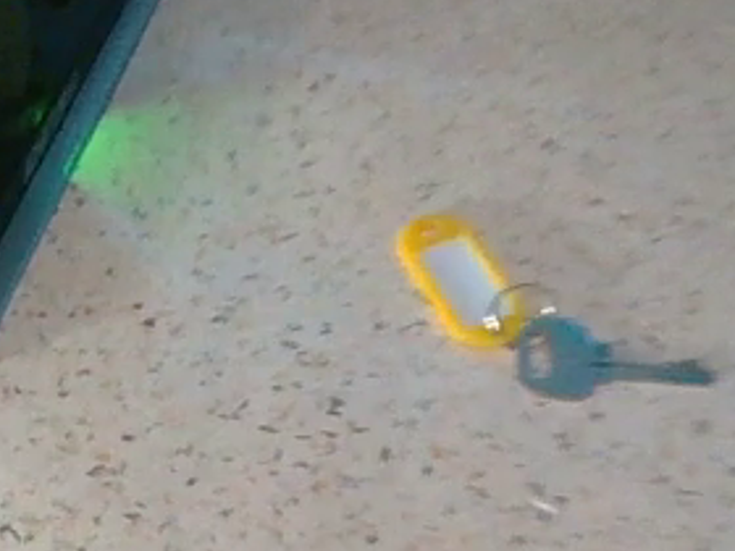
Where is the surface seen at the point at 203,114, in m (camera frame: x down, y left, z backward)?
(-0.049, 0.050, -0.319)

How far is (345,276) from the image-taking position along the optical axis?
0.281 metres

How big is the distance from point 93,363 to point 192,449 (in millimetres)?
36

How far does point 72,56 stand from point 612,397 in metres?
0.191

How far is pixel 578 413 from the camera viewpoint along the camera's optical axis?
257 mm

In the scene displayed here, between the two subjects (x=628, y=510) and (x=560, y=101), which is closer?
(x=628, y=510)

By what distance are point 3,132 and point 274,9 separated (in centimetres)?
11.1

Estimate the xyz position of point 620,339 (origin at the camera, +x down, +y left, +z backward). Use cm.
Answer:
(1.7, -6.8, -27.4)

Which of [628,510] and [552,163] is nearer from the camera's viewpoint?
[628,510]

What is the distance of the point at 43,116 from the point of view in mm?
298

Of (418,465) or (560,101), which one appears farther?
(560,101)

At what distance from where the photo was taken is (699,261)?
0.297 metres

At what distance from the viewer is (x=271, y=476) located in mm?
238

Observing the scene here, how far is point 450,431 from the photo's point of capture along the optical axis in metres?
0.250

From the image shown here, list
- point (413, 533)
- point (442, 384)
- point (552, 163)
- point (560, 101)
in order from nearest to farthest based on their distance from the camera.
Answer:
1. point (413, 533)
2. point (442, 384)
3. point (552, 163)
4. point (560, 101)

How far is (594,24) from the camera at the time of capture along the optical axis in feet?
1.213

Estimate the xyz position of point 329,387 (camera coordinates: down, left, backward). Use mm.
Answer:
(28, 9, -256)

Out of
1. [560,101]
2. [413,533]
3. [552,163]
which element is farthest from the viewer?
[560,101]

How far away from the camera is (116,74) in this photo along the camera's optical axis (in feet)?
1.077

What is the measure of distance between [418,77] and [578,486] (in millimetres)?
155

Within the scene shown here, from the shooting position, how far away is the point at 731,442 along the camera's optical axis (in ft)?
0.840

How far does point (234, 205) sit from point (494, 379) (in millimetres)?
90
